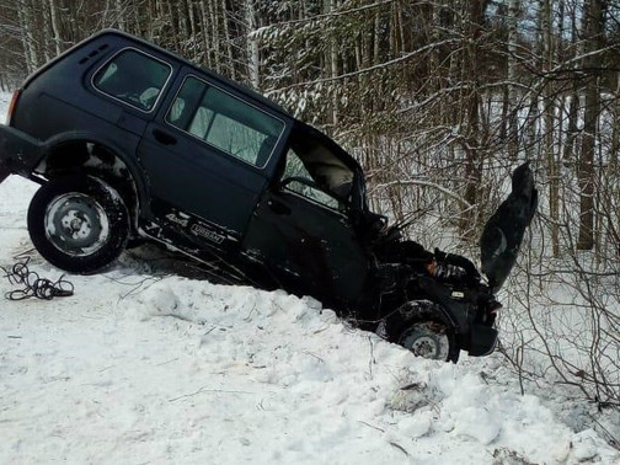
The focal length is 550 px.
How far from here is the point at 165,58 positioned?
5100 mm

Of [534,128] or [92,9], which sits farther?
[92,9]

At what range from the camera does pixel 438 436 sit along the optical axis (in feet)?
9.80

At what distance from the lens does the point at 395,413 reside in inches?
124

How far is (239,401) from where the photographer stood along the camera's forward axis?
10.5 feet

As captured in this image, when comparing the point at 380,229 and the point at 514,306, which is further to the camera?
the point at 514,306

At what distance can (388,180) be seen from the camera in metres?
9.74

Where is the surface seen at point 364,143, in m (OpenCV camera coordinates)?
(1.00, -1.63, 10.08)

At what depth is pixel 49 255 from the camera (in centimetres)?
511

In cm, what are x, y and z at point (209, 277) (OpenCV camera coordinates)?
(-98, 44, 547)

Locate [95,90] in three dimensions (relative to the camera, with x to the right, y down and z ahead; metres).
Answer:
(-1.92, -1.27, 5.03)

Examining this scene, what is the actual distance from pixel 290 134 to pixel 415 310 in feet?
6.64

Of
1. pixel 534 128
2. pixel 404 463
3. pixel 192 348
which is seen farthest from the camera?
pixel 534 128

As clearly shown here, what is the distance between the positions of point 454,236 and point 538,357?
2561mm

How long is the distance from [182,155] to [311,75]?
1545 cm

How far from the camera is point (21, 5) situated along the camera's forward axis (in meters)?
23.4

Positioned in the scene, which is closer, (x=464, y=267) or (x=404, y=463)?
(x=404, y=463)

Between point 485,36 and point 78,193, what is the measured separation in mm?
5805

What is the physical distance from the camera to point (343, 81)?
10.6 m

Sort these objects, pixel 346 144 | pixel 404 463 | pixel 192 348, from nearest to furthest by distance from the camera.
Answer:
pixel 404 463 < pixel 192 348 < pixel 346 144

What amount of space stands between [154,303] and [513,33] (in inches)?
307

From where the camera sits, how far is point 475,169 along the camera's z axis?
338 inches

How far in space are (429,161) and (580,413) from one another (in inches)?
213
